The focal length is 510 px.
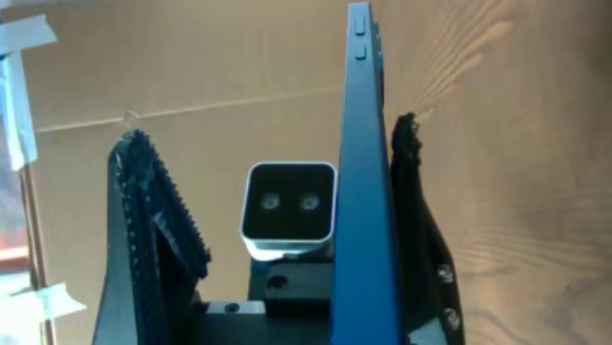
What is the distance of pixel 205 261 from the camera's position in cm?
20.4

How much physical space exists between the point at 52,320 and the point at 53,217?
0.550 ft

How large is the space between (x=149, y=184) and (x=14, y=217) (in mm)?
834

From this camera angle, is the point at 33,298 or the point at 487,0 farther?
the point at 33,298

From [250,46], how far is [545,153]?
0.631 m

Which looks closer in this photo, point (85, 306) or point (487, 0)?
point (487, 0)

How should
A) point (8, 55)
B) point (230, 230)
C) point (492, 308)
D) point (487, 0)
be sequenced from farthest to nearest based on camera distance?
1. point (8, 55)
2. point (230, 230)
3. point (492, 308)
4. point (487, 0)

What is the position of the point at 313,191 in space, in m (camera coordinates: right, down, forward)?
(0.004, 0.009, 0.234)

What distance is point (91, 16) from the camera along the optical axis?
2.965ft

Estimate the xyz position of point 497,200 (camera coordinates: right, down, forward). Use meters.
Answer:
(0.171, 0.025, 0.437)

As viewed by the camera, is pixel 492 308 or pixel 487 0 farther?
pixel 492 308

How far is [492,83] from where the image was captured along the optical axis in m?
0.412

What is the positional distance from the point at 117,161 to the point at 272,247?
0.307 feet

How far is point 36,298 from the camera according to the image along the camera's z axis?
33.56 inches

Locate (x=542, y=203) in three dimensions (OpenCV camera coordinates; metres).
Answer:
(0.172, 0.022, 0.352)

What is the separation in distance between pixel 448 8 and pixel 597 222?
0.912ft

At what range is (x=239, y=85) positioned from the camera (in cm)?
87.4

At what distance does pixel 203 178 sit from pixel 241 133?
97 millimetres

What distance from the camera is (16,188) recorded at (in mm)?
875

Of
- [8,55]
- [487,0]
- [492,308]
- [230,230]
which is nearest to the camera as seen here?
[487,0]

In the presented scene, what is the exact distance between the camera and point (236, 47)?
882 mm

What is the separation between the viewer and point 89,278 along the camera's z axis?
85.2cm

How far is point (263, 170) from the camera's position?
24.3cm
